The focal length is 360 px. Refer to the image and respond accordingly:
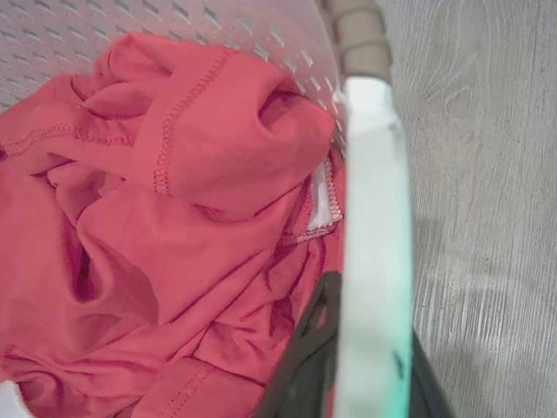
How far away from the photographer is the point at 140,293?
166 mm

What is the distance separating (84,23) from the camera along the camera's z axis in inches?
6.47

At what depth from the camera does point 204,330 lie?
0.172 meters

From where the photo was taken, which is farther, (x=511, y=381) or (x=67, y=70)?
(x=511, y=381)

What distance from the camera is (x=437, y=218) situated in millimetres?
359

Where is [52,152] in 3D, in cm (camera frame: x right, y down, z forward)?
(-9.1, -2.3, 16.6)

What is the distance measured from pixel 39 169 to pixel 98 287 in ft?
0.187

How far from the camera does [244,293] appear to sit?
0.168 meters

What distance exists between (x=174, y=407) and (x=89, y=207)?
0.089 metres

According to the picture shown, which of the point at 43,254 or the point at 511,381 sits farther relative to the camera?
the point at 511,381

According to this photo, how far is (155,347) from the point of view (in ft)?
0.564

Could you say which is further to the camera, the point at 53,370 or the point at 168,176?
the point at 53,370

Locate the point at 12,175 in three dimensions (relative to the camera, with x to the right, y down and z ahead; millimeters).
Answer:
(-117, -15, 183)

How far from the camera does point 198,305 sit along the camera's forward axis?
0.543 feet

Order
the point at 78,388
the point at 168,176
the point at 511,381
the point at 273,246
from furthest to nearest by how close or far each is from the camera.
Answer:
1. the point at 511,381
2. the point at 78,388
3. the point at 273,246
4. the point at 168,176

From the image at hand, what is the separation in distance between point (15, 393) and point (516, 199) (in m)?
0.411

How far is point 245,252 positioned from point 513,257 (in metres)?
0.312

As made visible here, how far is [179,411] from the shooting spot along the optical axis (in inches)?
6.15

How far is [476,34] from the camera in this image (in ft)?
1.233

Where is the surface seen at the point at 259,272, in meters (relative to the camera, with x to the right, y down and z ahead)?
(-0.008, 0.028, 0.165)

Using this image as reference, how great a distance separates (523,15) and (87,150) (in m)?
0.448

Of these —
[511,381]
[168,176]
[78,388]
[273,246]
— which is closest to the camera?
[168,176]

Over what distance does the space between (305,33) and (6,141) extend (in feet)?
0.460
